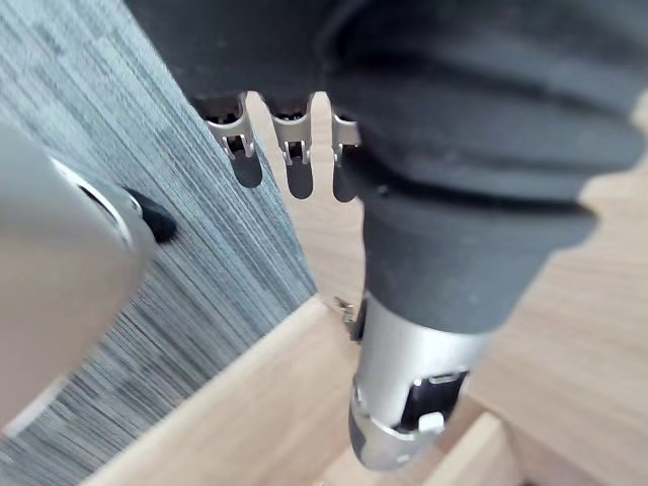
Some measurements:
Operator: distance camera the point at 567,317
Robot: 205 mm
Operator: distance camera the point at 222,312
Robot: 617 mm
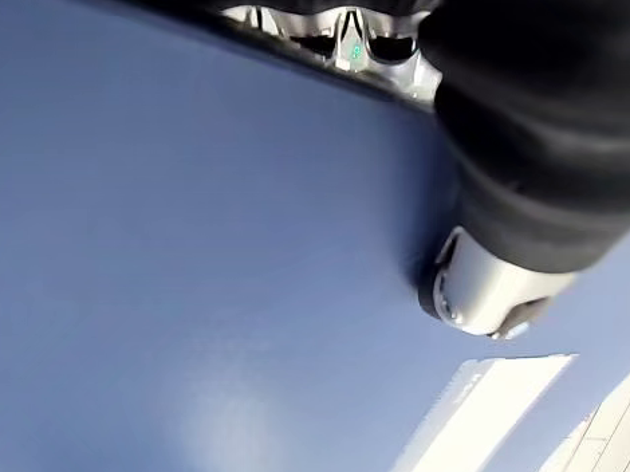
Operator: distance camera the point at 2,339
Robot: 94 mm
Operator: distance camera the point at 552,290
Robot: 88 mm
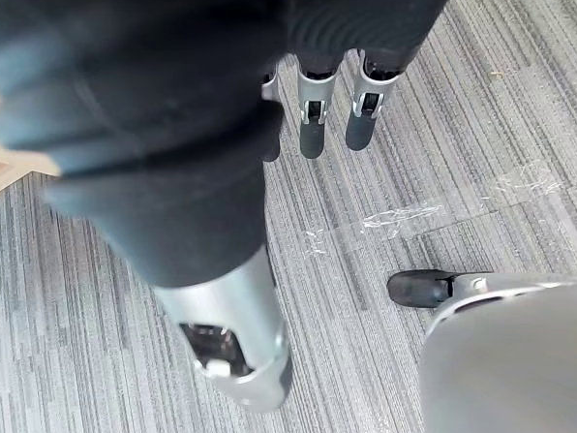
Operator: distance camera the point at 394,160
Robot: 589 mm
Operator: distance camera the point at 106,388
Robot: 774 mm
